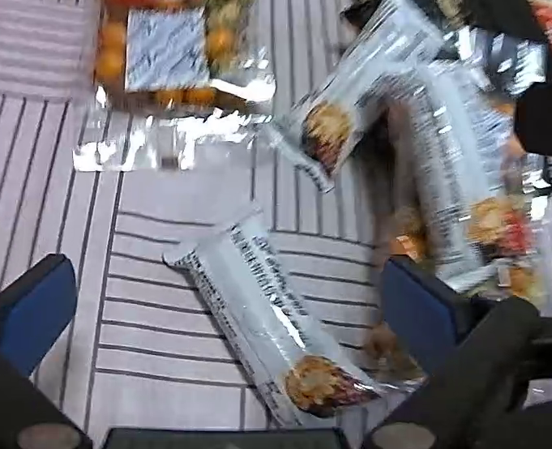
(1) camera to pixel <185, 390> distance pls
Give it in cm.
Solution: 22.9 cm
(2) Could you work out the distance between pixel <99, 421> and pixel <27, 41>, in cm?
Solution: 19.1 cm
(3) Depth estimate for the soft pale sheet located at <21, 190>, please. Give it in cm. Not visible? Then just say null.
Solution: 24.6 cm
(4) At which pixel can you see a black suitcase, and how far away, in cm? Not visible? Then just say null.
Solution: null
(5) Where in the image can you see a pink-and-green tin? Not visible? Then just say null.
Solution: null
